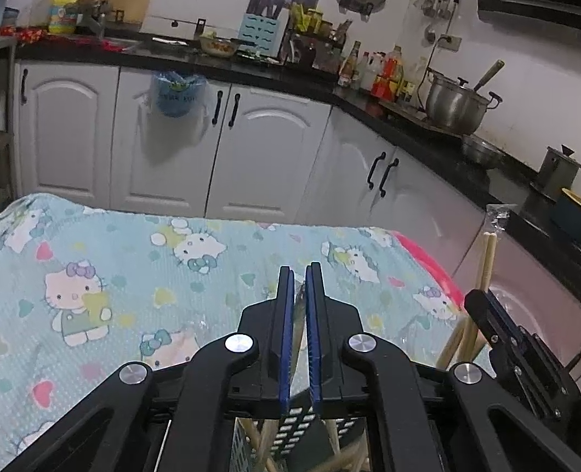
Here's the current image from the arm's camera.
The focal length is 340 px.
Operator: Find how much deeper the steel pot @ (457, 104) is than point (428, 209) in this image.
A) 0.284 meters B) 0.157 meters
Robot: B) 0.157 meters
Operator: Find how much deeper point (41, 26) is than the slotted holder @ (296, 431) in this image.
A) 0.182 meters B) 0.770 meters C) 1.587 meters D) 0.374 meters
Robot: B) 0.770 meters
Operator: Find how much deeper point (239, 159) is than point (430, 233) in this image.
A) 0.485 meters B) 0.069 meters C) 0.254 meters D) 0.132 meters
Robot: A) 0.485 meters
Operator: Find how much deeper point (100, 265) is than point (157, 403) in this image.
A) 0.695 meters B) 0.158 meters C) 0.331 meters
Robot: C) 0.331 meters
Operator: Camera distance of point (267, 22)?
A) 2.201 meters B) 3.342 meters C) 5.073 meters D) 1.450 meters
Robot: D) 1.450 meters
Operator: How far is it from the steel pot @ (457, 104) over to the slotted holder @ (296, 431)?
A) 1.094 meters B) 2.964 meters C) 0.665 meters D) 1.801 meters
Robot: A) 1.094 meters
